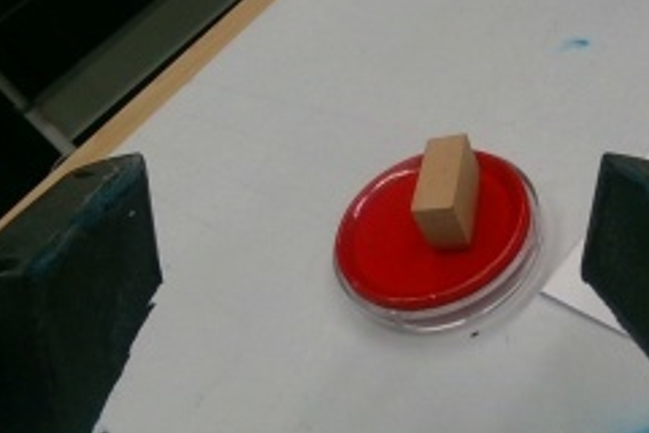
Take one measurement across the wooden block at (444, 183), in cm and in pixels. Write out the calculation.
Actual size ≈ 4.0 cm
Endpoints: (444, 136), (444, 247)
Size in pixels = 247 - 136 = 111 px
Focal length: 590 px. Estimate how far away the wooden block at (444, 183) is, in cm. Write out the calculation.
Distance = focal length * actual size / size in pixels = 590 * 4.0 / 111 = 21.3 cm
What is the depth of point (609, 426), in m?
0.16
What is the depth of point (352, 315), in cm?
22.8
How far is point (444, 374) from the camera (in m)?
0.20
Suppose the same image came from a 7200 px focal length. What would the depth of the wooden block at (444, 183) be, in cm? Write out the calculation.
Distance = focal length * actual size / size in pixels = 7200 * 4.0 / 111 = 259.5 cm
